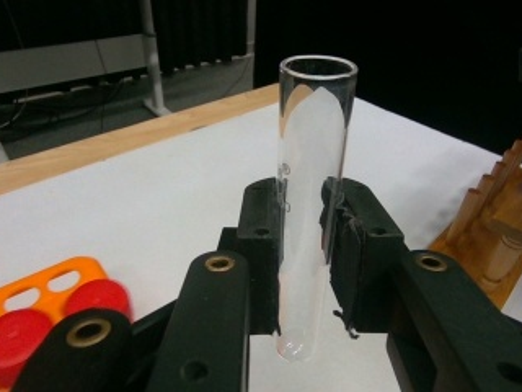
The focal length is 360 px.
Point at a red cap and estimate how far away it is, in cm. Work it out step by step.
Location: (101, 293)
Edges: (68, 295), (128, 300)
Size in the image = sqrt((128 - 68)**2 + (300 - 295)**2) = 60 px
True size ~ 3.4 cm
Depth = focal length * true size / size in the image = 360 * 3.4 / 60 = 20.4 cm
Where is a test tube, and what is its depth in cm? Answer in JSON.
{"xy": [310, 97], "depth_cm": 6.7}
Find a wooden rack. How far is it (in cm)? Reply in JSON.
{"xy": [499, 229], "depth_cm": 22.8}
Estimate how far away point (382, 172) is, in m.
0.42
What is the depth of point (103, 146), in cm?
46.1
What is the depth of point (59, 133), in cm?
163.8
